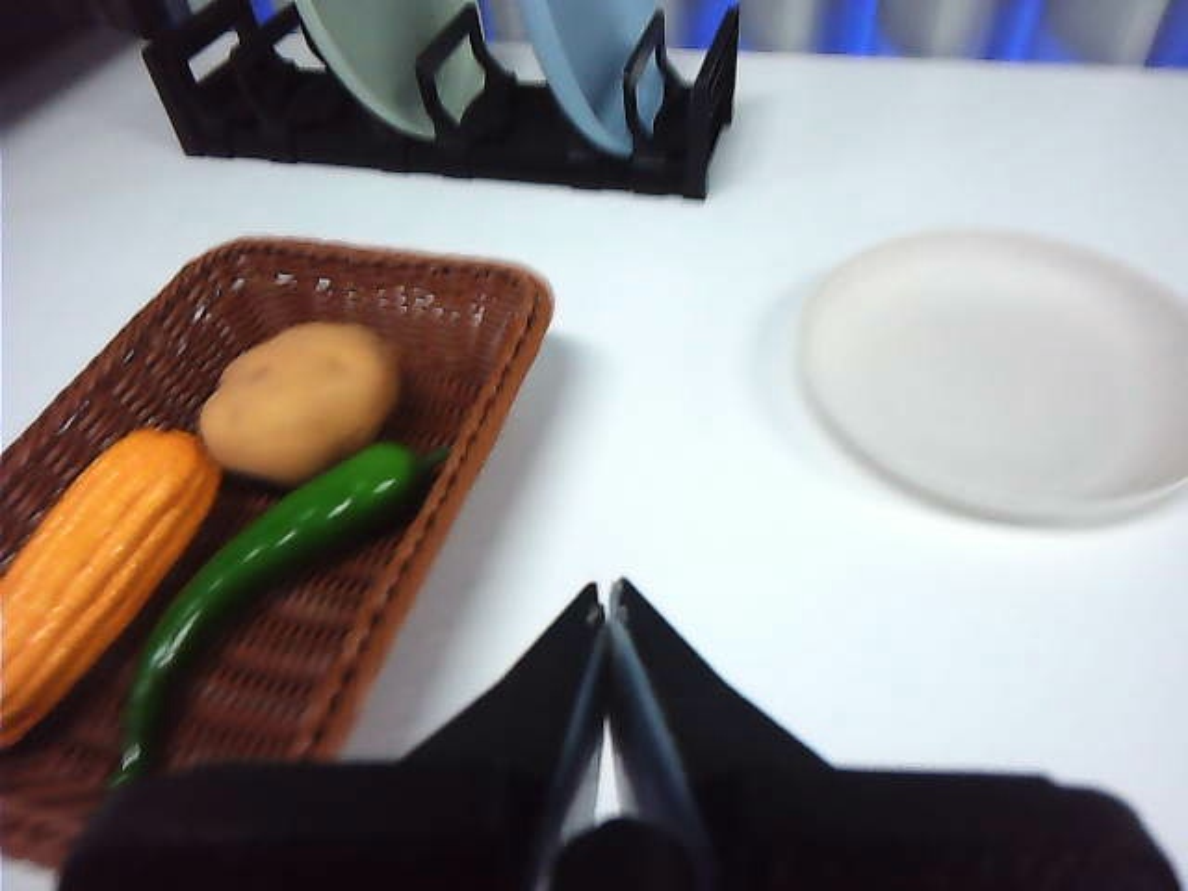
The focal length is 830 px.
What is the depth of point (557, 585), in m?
0.36
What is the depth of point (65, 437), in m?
0.36
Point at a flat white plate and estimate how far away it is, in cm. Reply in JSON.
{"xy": [994, 372], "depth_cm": 43.1}
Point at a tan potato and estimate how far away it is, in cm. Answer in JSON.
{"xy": [301, 398], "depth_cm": 34.6}
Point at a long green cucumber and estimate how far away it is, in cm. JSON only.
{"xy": [262, 559], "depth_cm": 32.8}
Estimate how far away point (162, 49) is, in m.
0.60
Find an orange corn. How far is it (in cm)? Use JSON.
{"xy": [93, 567], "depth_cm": 30.7}
